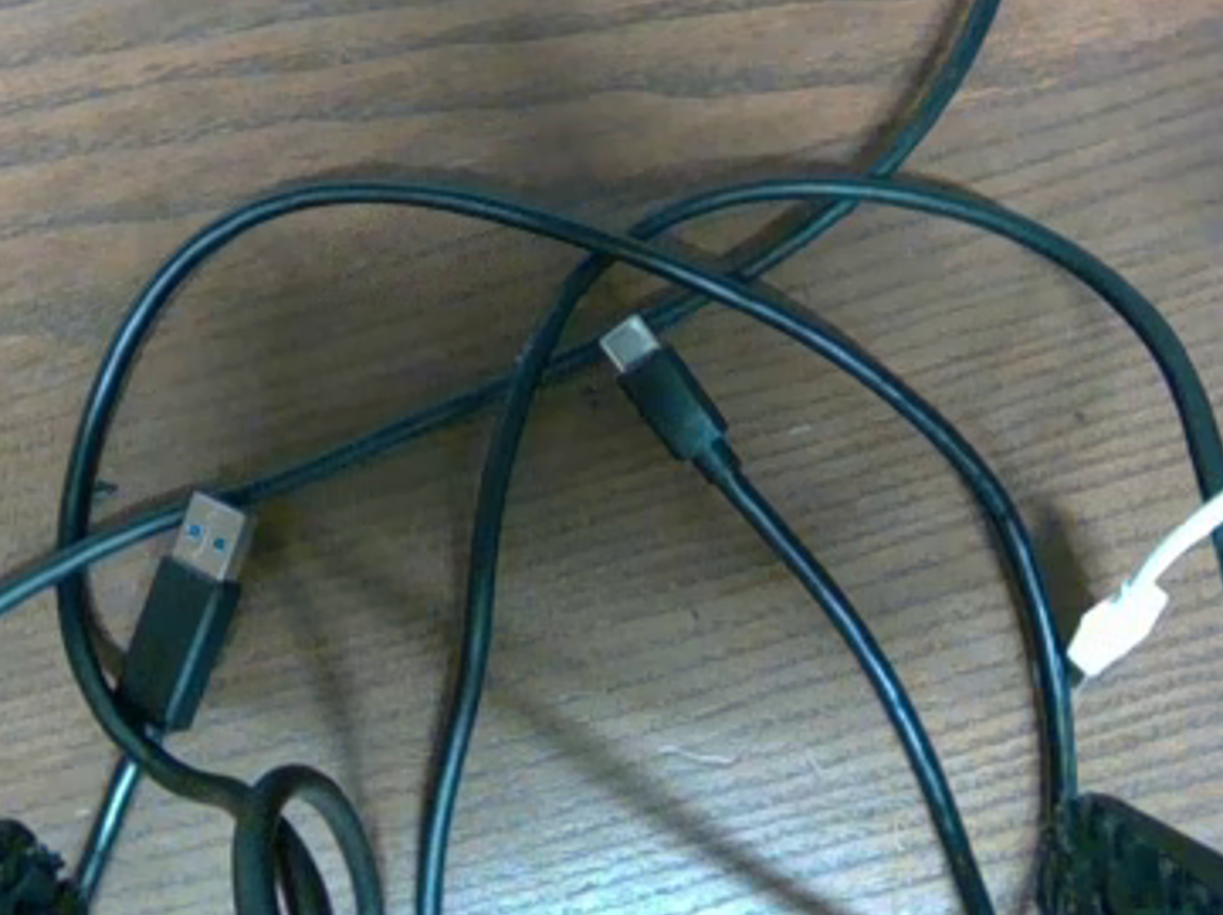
**What is the length of the black USB plug located at (184, 621) at its widest or tallest, whichever is longer (m)? Just the number.**
0.04

**How far is the black USB plug located at (184, 621) from where the picture was taken (m)? Just the number.**
0.18

